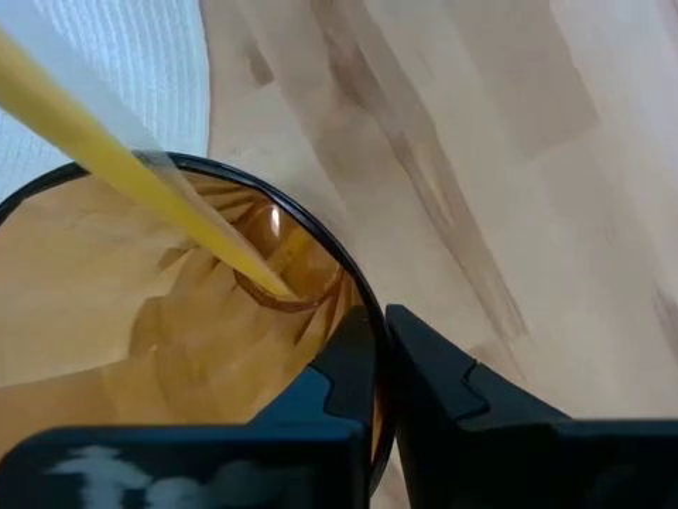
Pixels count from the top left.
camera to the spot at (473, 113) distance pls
22.2 cm
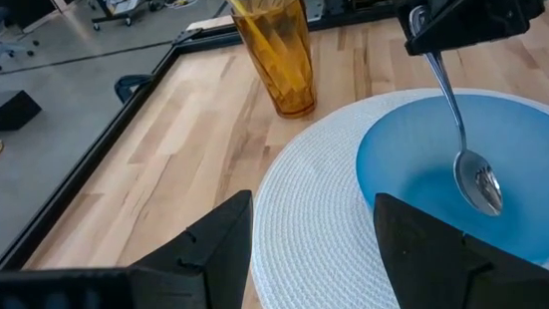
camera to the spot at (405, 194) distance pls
32.3 cm
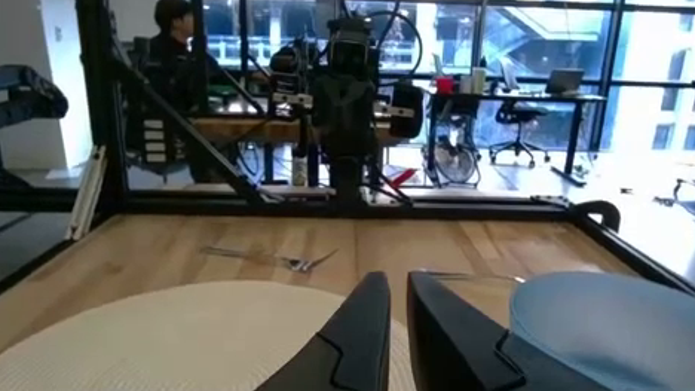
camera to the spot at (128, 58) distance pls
70.9 cm
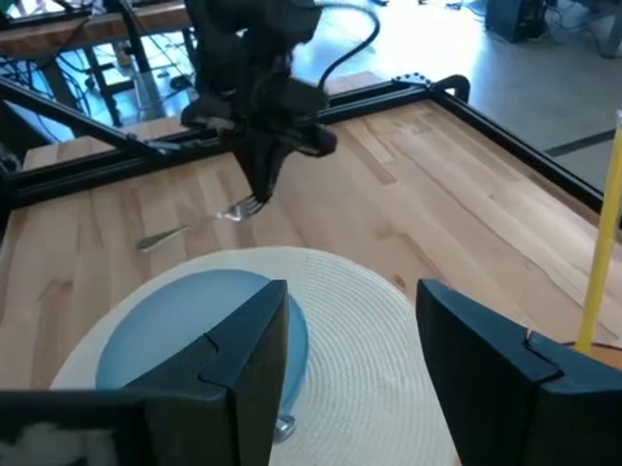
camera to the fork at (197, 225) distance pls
56.2 cm
